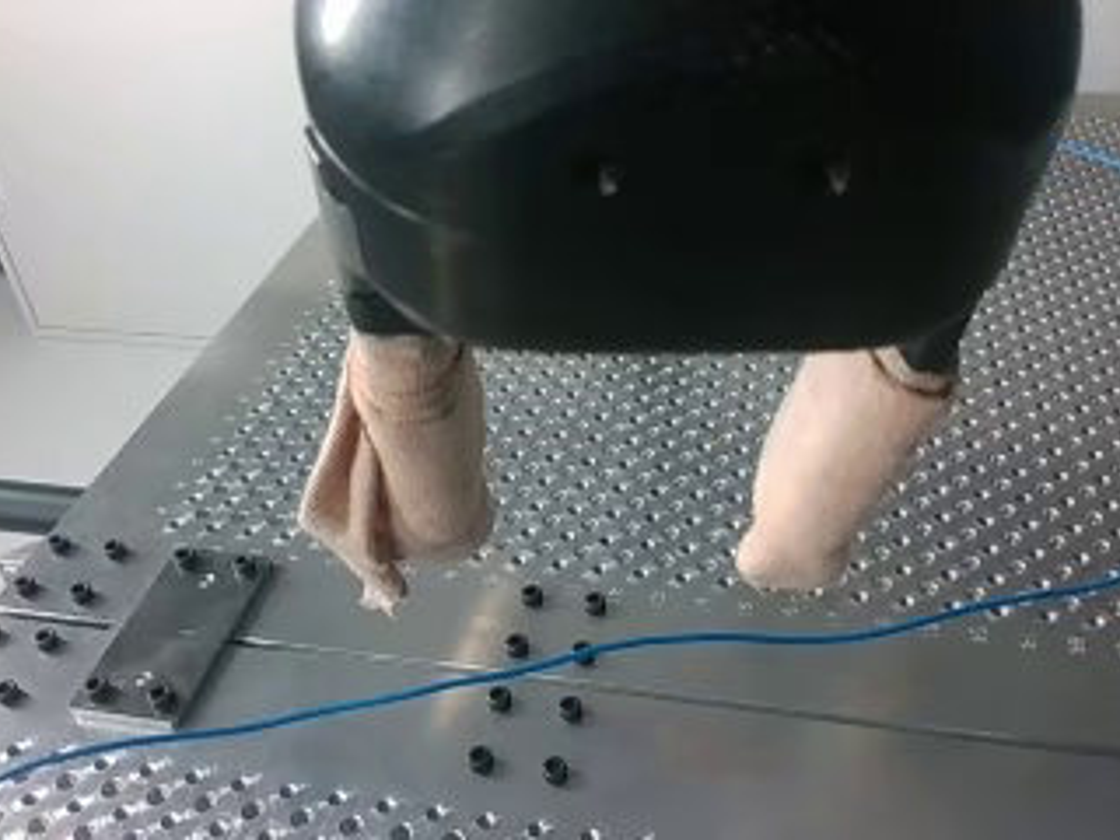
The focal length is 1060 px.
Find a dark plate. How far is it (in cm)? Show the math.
Position in the image: (173, 631)
Opposite edges: (115, 730), (231, 555)
Span in the image = √((231 − 115)² + (730 − 555)²) = 210 px
Real span ≈ 9.8 cm
Distance from the camera = focal length × real span ÷ span in the image = 1060 × 9.8 ÷ 210 = 49.5 cm
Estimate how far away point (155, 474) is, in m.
0.580
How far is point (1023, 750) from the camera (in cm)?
41.6
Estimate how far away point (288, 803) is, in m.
0.413
